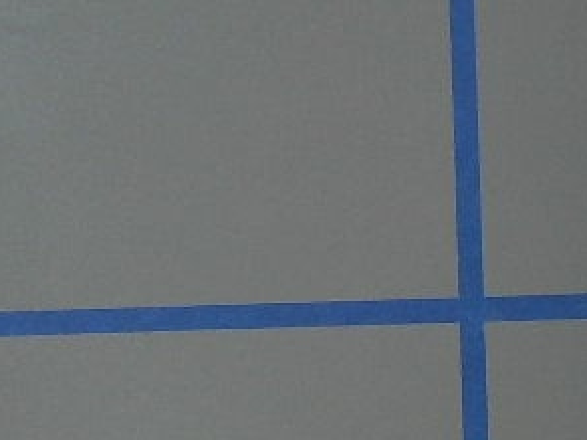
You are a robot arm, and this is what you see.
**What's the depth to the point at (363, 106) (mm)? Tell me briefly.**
Looking through the camera, the point at (363, 106) is about 383 mm away.

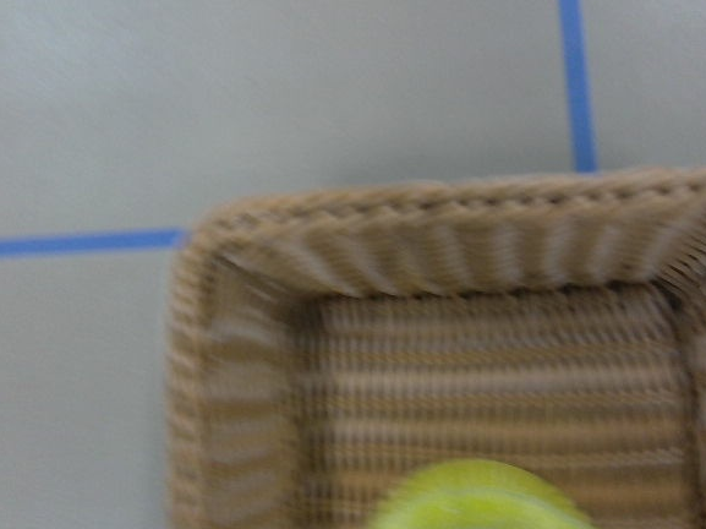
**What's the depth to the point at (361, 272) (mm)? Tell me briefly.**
Looking through the camera, the point at (361, 272) is about 247 mm away.

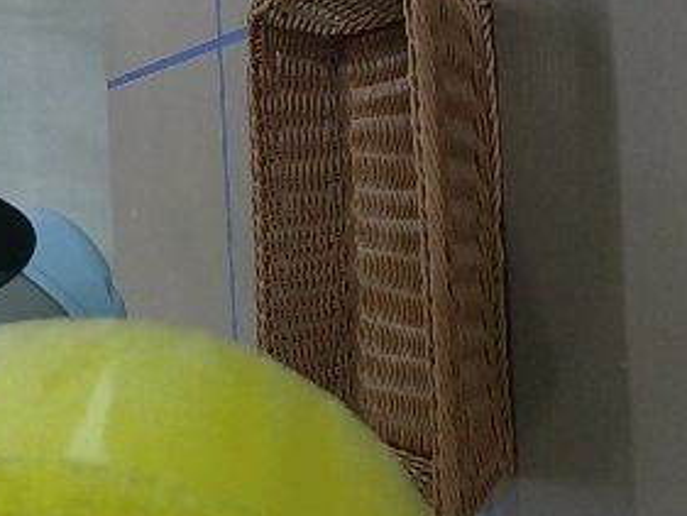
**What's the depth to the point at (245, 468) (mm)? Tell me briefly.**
Looking through the camera, the point at (245, 468) is about 109 mm away.

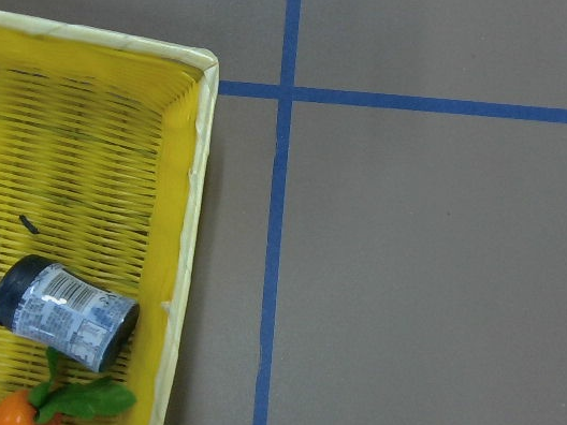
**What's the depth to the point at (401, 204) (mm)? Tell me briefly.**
Looking through the camera, the point at (401, 204) is about 359 mm away.

